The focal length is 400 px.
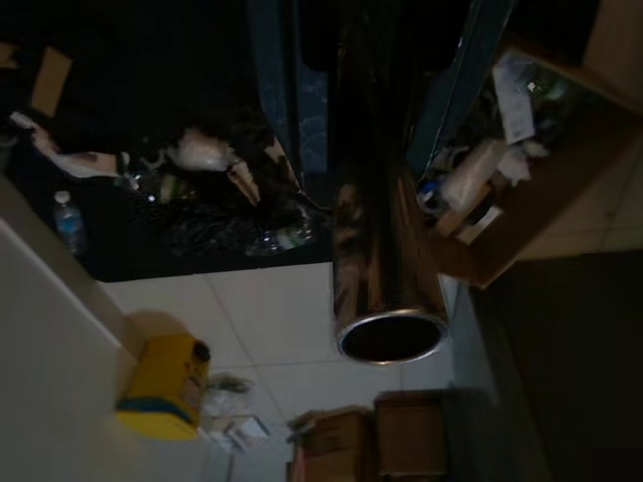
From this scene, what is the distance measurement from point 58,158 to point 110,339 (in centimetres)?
54.5

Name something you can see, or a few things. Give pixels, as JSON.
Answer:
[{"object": "metal broom pole", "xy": [387, 280]}]

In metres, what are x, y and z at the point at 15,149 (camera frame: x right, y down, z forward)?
(-0.602, -0.197, 0.785)

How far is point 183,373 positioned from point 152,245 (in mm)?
401

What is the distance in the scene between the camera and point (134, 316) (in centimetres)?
114.3

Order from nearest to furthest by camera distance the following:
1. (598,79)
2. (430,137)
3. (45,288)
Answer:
(430,137) → (598,79) → (45,288)

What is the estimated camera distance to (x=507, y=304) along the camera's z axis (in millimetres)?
848

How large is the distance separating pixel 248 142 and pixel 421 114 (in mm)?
650

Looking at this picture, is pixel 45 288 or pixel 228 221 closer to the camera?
pixel 228 221

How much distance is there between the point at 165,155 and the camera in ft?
2.464

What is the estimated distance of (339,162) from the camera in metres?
0.072

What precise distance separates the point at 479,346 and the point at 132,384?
0.925 meters

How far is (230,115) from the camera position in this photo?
0.693m

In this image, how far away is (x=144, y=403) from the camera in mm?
1038

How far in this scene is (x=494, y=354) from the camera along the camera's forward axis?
78.3 centimetres

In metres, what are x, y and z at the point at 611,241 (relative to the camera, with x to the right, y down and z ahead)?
(0.654, -0.015, 0.877)

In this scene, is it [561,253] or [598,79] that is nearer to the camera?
[598,79]

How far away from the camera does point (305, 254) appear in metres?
0.921
